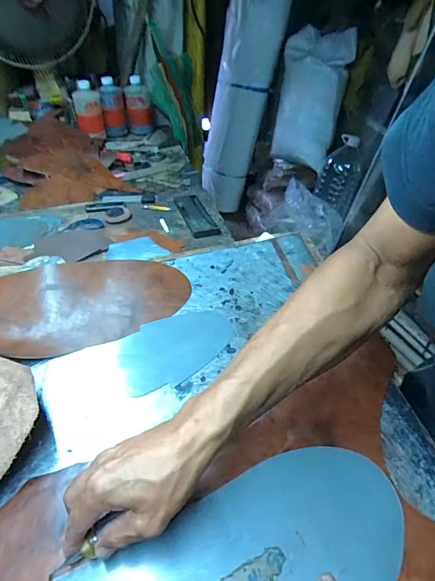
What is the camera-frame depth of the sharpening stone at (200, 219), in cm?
75.0
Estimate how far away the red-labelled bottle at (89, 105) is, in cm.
103.3
